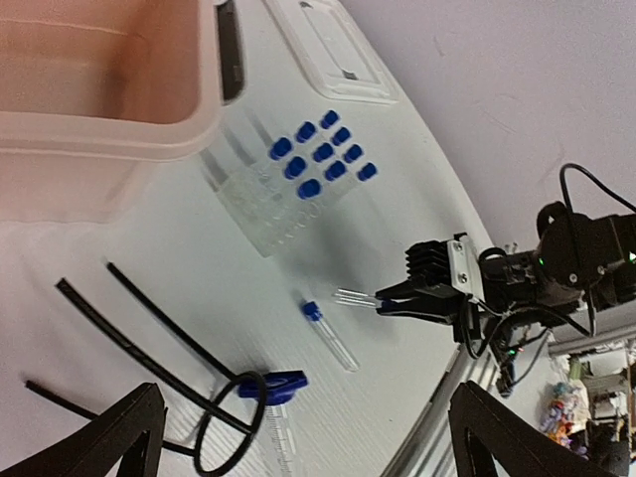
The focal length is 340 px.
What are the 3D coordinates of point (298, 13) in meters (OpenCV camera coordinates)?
(-0.017, -0.383, 0.507)

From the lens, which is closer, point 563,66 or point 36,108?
point 36,108

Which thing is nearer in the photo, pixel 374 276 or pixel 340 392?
pixel 340 392

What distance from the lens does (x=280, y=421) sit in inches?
9.97

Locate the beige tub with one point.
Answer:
(90, 109)

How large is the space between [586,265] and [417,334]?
0.798 feet

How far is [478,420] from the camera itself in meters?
0.07

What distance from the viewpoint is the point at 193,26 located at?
16.2cm

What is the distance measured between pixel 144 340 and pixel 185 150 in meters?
0.16

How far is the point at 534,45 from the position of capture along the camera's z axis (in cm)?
46.4

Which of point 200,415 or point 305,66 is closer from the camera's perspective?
point 200,415

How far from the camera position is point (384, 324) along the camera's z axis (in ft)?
1.20

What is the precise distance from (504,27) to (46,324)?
0.77 m

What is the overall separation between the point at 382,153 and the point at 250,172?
0.870 feet

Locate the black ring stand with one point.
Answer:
(175,326)

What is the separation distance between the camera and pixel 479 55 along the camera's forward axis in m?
0.54

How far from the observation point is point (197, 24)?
0.518ft

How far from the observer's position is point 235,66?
182mm

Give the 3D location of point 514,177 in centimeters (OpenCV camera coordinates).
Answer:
(41.9, -11.3, 59.8)
